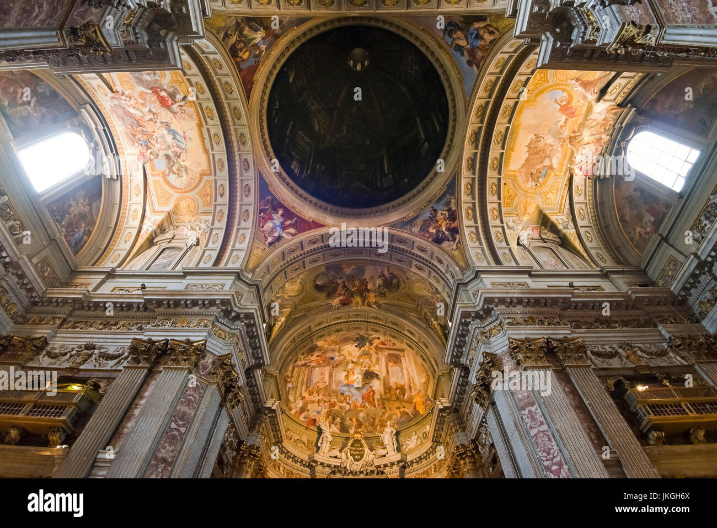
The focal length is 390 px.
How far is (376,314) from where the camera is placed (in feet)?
63.1

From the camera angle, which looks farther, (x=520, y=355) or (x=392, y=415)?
(x=392, y=415)

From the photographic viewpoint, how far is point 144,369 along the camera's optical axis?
10.0 meters

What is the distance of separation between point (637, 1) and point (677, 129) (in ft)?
30.4

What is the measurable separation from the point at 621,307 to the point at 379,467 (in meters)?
11.5

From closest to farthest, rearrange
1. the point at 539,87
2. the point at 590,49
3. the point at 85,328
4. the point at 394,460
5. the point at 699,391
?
the point at 590,49 → the point at 699,391 → the point at 85,328 → the point at 539,87 → the point at 394,460

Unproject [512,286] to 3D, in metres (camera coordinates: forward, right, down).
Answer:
(12.77, 5.11, 0.75)

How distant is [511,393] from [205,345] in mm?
8357

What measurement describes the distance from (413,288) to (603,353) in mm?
8113

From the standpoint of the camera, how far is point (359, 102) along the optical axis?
66.8 ft

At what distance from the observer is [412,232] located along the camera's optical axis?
16.2 metres

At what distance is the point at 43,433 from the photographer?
911 cm

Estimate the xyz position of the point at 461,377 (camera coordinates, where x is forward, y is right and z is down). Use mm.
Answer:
(13367, 3585, 3939)

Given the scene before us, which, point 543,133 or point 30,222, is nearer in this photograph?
point 30,222

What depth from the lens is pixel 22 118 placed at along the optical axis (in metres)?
11.6

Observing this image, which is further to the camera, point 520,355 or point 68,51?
point 520,355

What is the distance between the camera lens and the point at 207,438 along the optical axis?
10031 mm

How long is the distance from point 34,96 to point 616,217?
2076cm

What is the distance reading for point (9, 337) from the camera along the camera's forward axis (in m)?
10.6

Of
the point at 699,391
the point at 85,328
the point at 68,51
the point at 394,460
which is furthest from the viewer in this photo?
the point at 394,460

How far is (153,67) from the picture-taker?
7.58 metres

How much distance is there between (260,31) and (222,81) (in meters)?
2.18

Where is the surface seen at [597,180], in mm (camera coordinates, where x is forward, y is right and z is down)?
(15648, 9703, -3402)
